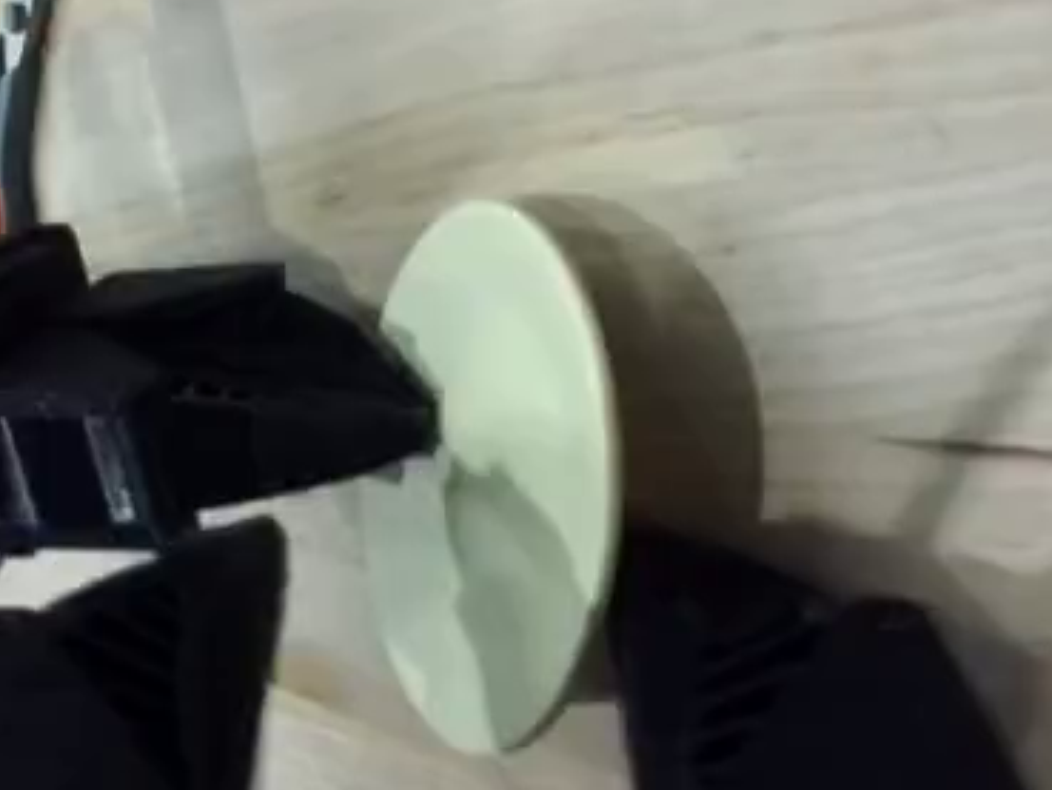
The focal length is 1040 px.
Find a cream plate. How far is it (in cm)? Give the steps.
Pixel: (494, 517)
Edge pixels: (490, 203), (490, 751)
Size in the image = 751 - 203 = 548 px
True size ≈ 11.1 cm
Depth = focal length × true size / size in the image = 1040 × 11.1 / 548 = 21.1 cm
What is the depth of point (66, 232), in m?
0.28
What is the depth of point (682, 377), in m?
0.20
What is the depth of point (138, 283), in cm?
27.2
